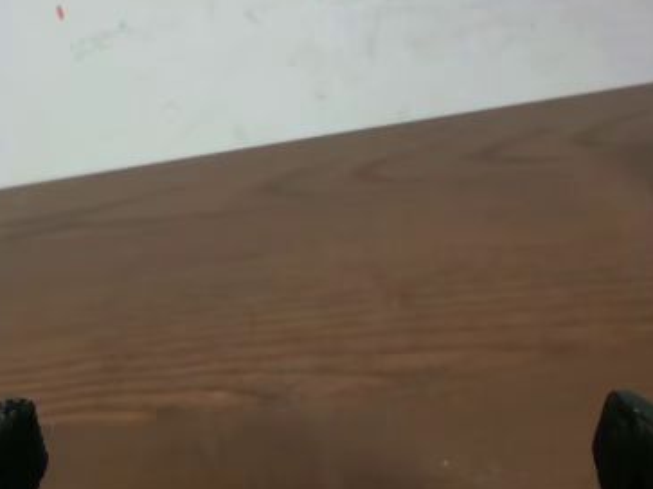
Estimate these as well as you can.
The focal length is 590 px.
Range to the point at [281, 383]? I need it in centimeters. It's 34cm away.
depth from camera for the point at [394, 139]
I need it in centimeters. The depth is 59cm.
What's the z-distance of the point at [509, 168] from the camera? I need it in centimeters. The camera is 51cm from the point at [509, 168].
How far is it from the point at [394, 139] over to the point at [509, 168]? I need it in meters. Looks like 0.12m.
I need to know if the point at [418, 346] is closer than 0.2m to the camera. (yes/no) no
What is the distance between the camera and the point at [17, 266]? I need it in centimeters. Depth: 49cm.
